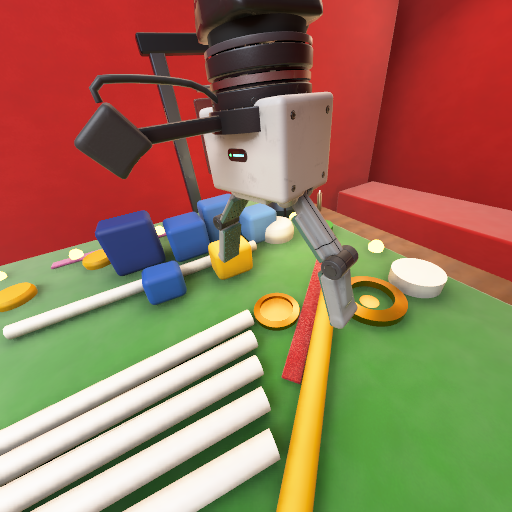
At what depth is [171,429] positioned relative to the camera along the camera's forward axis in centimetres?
24.2

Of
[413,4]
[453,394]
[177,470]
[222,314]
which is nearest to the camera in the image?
[177,470]

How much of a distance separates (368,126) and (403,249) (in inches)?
48.00

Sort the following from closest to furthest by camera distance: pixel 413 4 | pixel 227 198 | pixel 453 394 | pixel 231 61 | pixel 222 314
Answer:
pixel 231 61, pixel 453 394, pixel 222 314, pixel 227 198, pixel 413 4

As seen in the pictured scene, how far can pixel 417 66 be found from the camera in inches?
51.82

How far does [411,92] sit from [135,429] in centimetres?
202.6

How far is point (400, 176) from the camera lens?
1.616 m

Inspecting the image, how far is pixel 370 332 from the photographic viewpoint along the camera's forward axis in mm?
316

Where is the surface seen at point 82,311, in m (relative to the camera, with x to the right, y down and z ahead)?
(-0.324, 0.104, 0.404)

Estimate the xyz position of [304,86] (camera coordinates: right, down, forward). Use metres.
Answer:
(0.027, -0.094, 0.120)

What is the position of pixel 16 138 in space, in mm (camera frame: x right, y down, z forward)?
(-794, -389, 718)

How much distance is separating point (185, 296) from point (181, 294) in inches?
0.47

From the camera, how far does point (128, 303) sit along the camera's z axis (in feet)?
1.392

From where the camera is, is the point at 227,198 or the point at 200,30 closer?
the point at 200,30

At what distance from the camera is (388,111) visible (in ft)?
5.058

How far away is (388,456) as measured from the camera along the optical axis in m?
0.205

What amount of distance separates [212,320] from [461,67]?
1798mm

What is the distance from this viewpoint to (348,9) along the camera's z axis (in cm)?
100.4

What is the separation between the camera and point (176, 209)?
1055mm

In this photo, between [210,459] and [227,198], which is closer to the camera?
[210,459]

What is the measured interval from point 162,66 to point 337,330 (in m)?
0.763

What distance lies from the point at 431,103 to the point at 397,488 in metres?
1.853

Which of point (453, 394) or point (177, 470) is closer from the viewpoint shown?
point (177, 470)
